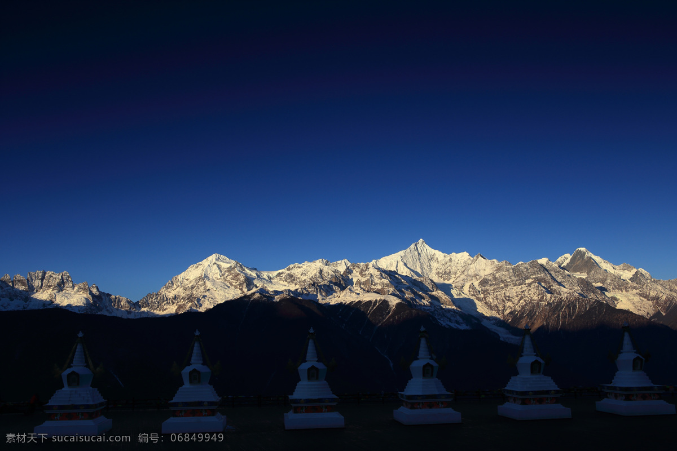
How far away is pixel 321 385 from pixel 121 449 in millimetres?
13949

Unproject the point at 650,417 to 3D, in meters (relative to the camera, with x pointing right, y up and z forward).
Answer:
(24.61, -15.14, 39.09)

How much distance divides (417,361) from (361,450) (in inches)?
501

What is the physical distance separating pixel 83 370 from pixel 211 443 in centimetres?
1228

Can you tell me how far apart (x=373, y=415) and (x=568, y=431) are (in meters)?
15.6

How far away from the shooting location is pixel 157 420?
4038 cm

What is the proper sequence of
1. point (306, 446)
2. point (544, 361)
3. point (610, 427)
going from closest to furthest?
point (306, 446) < point (610, 427) < point (544, 361)

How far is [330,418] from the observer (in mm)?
35844

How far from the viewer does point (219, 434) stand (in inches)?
1319

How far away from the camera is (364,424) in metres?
37.2

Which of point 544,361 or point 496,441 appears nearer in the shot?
point 496,441

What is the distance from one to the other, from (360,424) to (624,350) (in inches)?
934

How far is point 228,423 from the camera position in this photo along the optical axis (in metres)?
38.1

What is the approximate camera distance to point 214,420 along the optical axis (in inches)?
1359

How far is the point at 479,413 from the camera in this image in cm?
4262

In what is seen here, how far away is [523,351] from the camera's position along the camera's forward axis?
41.6 meters

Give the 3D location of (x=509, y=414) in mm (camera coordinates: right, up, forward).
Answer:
(13526, -14952, 39188)

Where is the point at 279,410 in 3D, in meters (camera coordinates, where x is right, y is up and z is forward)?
(-5.44, -17.12, 45.81)

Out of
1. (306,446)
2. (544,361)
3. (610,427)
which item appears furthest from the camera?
(544,361)

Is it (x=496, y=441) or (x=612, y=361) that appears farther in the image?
(x=612, y=361)

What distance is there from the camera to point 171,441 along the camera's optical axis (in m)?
31.7

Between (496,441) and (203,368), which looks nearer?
(496,441)

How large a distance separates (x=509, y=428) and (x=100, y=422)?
2872 cm
